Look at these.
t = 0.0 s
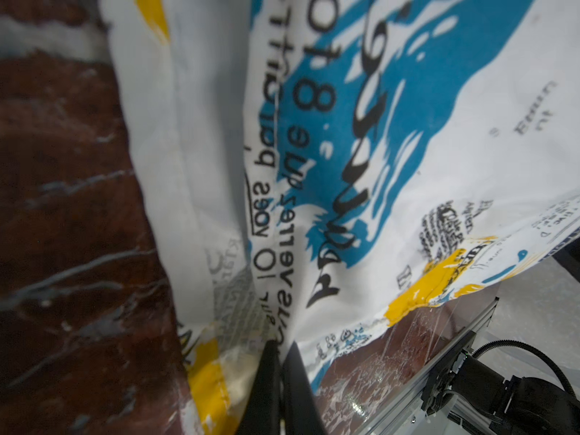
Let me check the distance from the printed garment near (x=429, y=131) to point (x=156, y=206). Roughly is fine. roughly 3 inches
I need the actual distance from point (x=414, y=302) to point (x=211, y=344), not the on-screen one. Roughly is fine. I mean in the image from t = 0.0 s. roughly 5 inches
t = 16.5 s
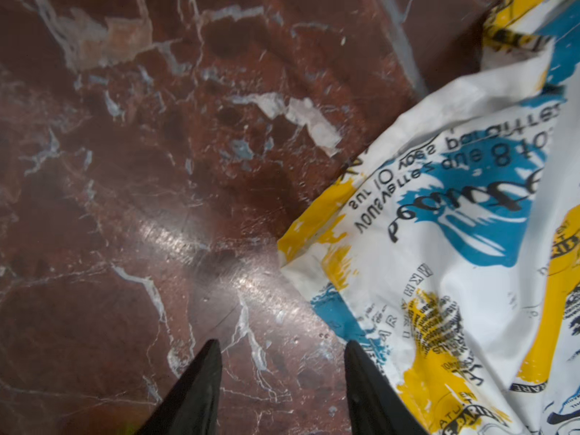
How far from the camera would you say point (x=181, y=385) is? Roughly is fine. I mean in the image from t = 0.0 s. roughly 3 inches
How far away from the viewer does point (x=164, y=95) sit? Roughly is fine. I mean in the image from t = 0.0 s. roughly 2 inches
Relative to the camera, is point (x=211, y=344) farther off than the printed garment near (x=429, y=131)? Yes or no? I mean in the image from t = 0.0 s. yes
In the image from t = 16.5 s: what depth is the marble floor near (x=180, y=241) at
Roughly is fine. roughly 5 inches
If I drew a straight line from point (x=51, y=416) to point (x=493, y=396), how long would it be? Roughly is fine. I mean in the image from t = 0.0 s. roughly 20 inches
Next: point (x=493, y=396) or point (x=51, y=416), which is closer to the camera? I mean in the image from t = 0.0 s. point (x=51, y=416)
